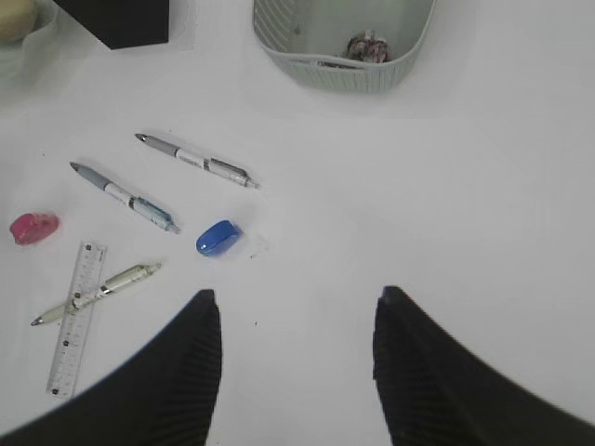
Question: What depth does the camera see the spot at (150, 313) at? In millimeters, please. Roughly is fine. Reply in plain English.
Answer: Its depth is about 463 mm.

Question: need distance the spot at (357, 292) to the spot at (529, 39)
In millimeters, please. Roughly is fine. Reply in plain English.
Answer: Looks like 292 mm.

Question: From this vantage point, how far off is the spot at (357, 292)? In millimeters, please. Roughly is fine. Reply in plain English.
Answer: Close to 429 mm.

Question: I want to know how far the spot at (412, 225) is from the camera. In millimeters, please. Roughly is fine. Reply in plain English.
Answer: The spot at (412, 225) sits about 430 mm away.

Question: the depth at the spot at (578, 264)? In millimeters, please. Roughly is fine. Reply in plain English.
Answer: Maybe 398 mm.

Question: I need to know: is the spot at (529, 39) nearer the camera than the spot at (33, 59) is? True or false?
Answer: True.

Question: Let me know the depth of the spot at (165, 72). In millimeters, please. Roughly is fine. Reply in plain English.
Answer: Roughly 510 mm from the viewpoint.

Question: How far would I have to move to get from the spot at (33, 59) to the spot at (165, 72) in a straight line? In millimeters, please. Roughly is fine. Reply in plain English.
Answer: The distance is about 173 mm.

